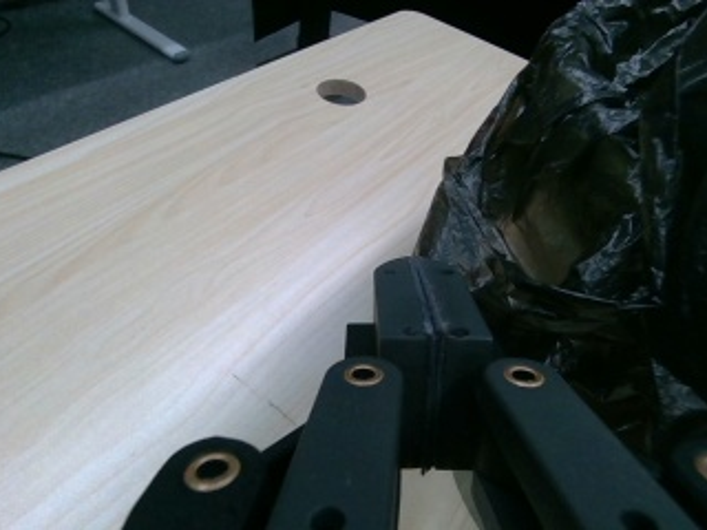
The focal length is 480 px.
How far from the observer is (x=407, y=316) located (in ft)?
0.29

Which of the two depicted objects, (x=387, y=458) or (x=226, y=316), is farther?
(x=226, y=316)

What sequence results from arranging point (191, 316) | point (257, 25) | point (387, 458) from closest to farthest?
point (387, 458)
point (191, 316)
point (257, 25)

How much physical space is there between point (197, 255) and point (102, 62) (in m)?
1.71

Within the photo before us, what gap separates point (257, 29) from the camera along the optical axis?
5.151 feet

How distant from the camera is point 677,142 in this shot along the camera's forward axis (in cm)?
13.3

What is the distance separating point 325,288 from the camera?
319mm

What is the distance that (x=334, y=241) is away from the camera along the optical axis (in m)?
0.35

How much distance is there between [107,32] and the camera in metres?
1.83

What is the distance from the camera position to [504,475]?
0.07 metres

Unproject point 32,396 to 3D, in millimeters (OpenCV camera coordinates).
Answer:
(-165, 68, 251)

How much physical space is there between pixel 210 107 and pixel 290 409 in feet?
0.98

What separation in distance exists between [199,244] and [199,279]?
31 millimetres

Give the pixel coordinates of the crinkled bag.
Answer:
(679,166)

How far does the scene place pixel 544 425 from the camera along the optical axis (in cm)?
6.0

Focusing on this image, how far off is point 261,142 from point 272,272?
0.14 meters

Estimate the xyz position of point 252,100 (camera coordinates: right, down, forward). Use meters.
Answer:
(-0.094, -0.154, 0.453)

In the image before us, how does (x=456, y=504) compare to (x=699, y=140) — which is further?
(x=456, y=504)
